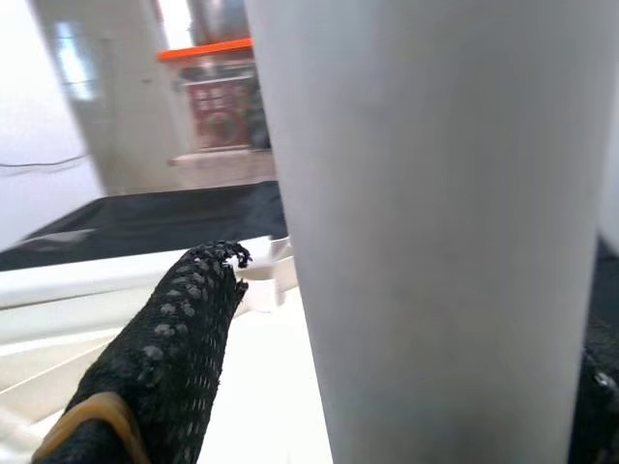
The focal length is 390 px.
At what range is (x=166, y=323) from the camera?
0.064m

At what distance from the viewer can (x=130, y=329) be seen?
0.207ft

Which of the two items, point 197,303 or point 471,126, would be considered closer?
point 471,126

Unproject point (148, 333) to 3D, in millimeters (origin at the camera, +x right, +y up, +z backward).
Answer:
(-25, -17, -62)

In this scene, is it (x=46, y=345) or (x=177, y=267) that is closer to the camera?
(x=177, y=267)

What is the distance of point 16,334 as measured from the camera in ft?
1.132

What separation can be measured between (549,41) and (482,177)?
0.040 ft

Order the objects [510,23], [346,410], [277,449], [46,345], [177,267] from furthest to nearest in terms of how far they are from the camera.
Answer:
[46,345] > [277,449] > [177,267] > [346,410] > [510,23]

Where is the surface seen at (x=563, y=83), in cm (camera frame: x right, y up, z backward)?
(2.2, 1.3, -3.4)

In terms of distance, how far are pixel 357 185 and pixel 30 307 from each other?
1.359 feet

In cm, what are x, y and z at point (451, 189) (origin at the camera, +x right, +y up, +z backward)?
(1.4, 0.4, -3.8)

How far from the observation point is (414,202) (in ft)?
0.126

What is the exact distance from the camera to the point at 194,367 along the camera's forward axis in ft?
0.212

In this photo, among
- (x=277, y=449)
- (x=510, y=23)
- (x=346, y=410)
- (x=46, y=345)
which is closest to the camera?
(x=510, y=23)

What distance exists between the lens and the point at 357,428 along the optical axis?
0.201ft

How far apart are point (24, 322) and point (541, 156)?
16.82 inches

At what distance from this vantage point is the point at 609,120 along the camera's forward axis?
1.54 inches

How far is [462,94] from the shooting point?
0.112ft

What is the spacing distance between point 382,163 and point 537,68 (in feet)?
0.050

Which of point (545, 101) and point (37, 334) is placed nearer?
point (545, 101)

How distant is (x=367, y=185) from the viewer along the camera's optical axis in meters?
0.039

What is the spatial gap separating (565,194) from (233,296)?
0.217 feet
